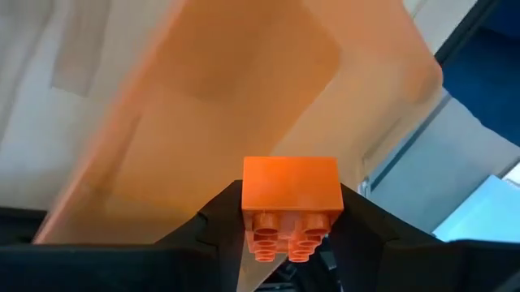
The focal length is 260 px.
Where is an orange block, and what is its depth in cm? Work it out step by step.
Position in the image: (291, 202)
Endpoints: (241, 208), (342, 210)
Size in pixels = sqrt((342 - 241)^2 + (210 - 208)^2) = 101 px
Real size ≈ 3.0 cm
Distance from the camera = focal length * real size / size in pixels = 260 * 3.0 / 101 = 7.7 cm
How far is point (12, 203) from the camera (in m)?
0.160
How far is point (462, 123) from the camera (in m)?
1.885
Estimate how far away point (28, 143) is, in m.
0.145
